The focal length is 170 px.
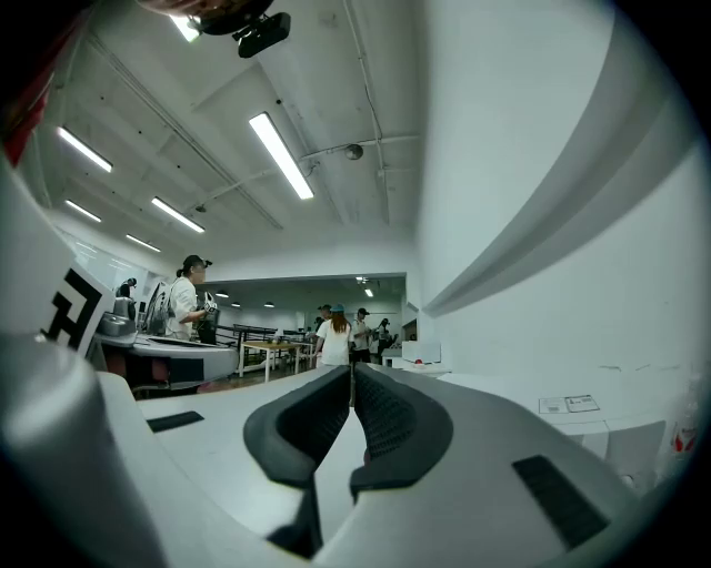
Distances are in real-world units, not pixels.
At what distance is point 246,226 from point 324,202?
2372 mm

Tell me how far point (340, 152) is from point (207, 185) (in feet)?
9.234

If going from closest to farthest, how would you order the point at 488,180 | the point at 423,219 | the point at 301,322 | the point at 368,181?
the point at 488,180 < the point at 423,219 < the point at 368,181 < the point at 301,322

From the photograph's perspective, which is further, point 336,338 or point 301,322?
point 301,322

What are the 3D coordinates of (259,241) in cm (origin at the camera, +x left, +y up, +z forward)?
(224.5, 93.1, 366.8)

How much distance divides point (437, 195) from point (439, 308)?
1341 millimetres

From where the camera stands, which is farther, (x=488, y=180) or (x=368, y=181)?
(x=368, y=181)

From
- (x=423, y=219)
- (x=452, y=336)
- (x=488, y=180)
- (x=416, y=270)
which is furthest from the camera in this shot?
(x=416, y=270)

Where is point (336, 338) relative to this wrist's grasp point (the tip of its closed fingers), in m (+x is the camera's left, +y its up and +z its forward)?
(0.238, -0.784, 2.198)

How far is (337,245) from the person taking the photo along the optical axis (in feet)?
10.315

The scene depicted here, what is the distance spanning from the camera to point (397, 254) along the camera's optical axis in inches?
110.74

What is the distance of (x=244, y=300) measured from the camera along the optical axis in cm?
530.2

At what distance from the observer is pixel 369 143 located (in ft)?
4.893

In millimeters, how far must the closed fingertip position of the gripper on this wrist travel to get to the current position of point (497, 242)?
783

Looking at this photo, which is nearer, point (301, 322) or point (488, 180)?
point (488, 180)

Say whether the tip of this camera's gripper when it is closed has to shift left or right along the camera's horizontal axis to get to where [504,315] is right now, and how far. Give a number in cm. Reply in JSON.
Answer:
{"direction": "right", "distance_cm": 78.8}

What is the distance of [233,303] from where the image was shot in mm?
5465

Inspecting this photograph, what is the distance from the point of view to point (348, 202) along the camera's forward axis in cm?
273.1

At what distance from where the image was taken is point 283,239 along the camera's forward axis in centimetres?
350.9

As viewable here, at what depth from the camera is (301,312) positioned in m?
4.952

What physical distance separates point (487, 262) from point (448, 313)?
1017mm

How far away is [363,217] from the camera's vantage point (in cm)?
310.3

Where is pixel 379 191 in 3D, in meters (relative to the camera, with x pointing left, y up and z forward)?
(-0.410, 1.399, 2.447)

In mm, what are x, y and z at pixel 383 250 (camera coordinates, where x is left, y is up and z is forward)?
(-535, 528, 2894)

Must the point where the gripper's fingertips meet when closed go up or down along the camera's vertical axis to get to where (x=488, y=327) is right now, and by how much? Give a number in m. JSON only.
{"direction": "down", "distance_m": 0.239}

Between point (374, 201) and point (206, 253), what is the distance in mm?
5098

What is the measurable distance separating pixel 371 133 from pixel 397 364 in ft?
9.043
